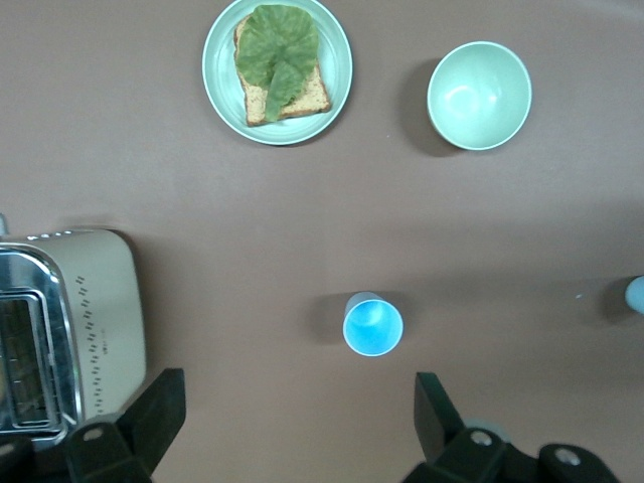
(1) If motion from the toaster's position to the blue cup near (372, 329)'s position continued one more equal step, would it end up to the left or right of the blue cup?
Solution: right
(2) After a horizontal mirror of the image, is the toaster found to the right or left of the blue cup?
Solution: right
